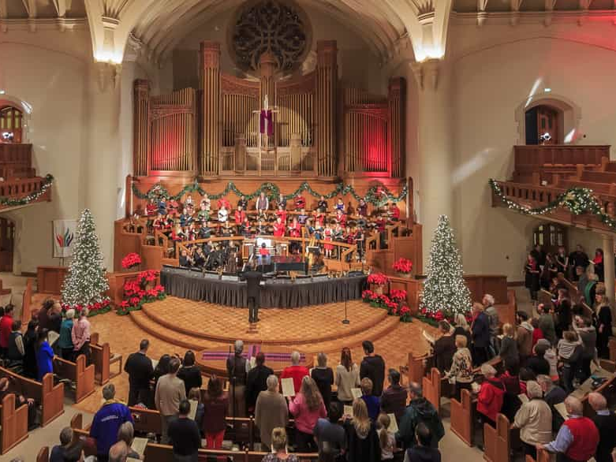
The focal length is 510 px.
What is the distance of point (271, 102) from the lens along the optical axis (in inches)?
664

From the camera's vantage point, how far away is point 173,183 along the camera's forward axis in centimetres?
1637

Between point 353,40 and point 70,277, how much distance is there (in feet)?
41.6

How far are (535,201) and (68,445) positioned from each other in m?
11.1

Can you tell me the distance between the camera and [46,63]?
1447 cm

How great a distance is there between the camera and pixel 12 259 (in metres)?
15.0

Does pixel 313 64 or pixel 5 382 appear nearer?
pixel 5 382

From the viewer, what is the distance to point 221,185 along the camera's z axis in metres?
16.7

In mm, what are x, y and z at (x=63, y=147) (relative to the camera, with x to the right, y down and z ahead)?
(-7274, -2494, 14451)

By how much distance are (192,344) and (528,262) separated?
923 centimetres

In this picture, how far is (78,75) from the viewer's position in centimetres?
1455

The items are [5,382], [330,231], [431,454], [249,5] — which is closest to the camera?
[431,454]

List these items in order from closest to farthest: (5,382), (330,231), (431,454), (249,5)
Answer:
(431,454) < (5,382) < (330,231) < (249,5)

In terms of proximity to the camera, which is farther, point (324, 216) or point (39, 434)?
point (324, 216)

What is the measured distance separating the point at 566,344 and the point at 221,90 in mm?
12732

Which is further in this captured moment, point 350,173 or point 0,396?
point 350,173

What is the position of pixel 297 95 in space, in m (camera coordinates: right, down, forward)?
(-0.42, -4.46, 16.86)

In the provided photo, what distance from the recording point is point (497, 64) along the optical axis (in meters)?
14.6

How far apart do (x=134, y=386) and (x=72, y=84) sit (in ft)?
37.1

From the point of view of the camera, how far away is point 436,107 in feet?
46.5

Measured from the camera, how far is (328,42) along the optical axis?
16.6 meters

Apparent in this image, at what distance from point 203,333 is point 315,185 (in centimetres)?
788

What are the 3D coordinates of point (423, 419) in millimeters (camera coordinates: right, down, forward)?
(1095, 1835, 5140)
